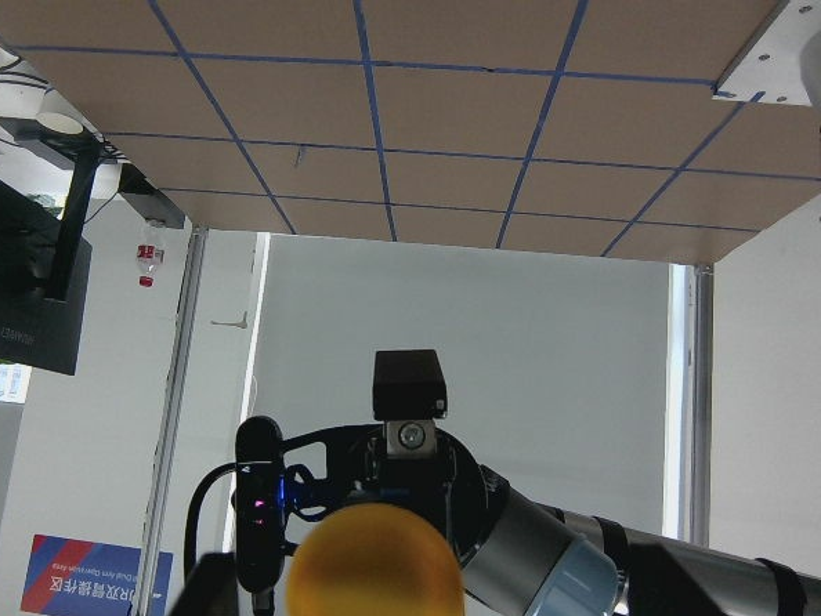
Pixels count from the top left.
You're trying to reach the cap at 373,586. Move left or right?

To reach the cap at 373,586, the hand has to go left.

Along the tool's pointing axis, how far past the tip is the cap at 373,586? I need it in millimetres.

Only counting the approach direction, the cap at 373,586 is forward of the fingertip plane by 14 mm.

